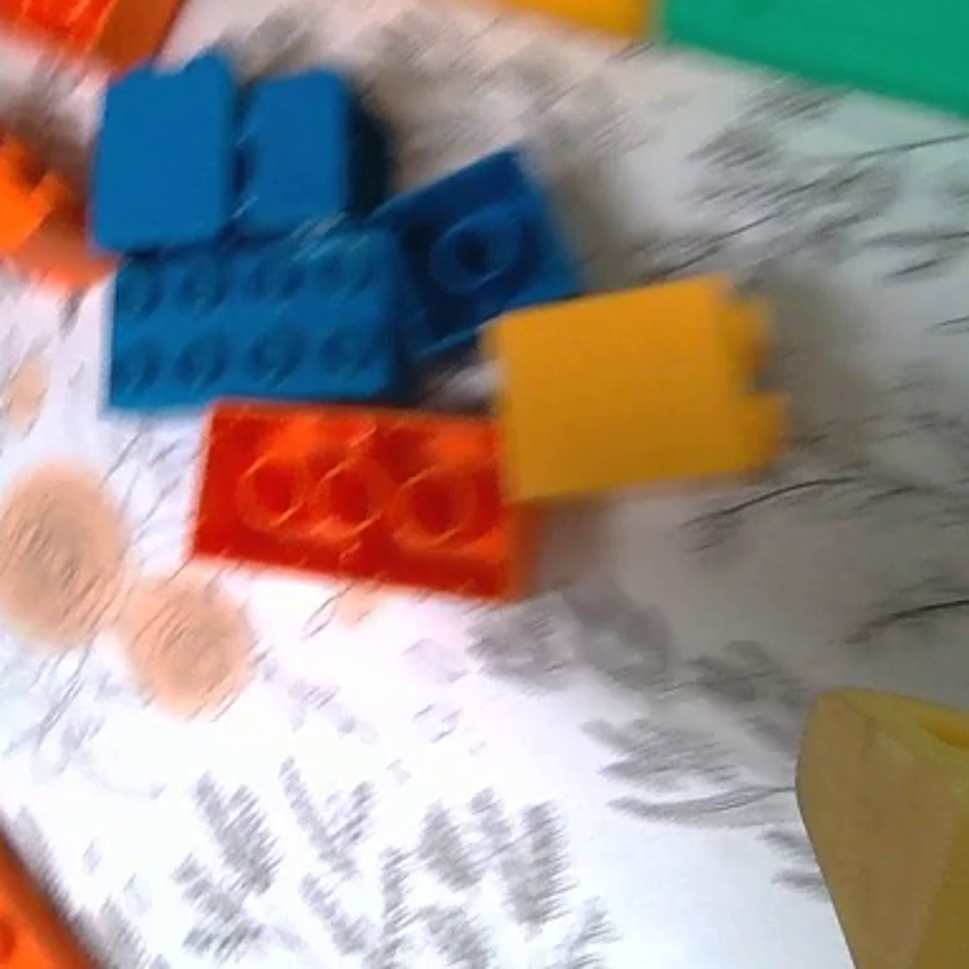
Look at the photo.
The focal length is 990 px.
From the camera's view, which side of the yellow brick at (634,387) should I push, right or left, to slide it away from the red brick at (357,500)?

left

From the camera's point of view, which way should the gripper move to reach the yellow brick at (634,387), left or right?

right

